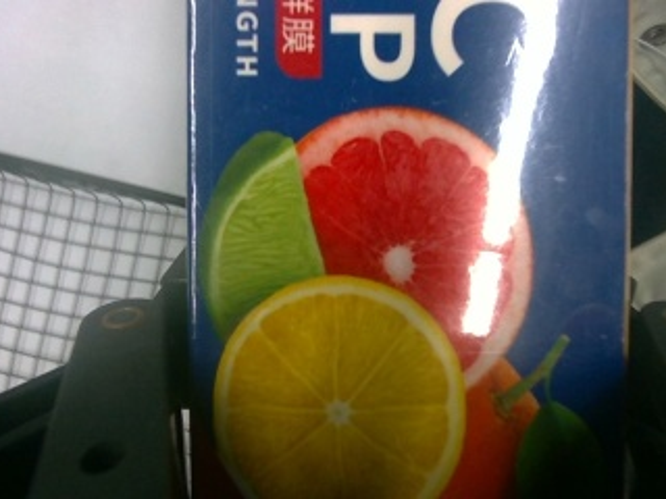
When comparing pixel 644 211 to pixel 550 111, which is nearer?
pixel 550 111

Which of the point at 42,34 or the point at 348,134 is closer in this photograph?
the point at 348,134

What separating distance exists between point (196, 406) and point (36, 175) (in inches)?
9.34

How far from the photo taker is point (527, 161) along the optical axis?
6.9 centimetres

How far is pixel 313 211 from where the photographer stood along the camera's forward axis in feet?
0.230

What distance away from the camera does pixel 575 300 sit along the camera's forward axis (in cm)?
7.0

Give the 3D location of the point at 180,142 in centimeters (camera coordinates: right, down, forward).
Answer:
(-8.3, -5.8, 24.8)

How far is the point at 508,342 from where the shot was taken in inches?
2.73

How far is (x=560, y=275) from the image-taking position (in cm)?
6.9

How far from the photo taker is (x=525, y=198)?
6.9 centimetres

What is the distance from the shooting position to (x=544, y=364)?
0.070m

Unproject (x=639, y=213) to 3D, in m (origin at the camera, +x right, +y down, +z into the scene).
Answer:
(0.188, -0.022, 0.268)

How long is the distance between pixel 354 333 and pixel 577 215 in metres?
0.040

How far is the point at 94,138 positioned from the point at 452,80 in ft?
0.775

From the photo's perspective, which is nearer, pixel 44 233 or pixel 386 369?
pixel 386 369

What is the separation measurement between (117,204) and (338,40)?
0.215 meters

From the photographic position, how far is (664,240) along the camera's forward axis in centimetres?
25.4

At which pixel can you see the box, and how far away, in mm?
[408,258], 69 mm
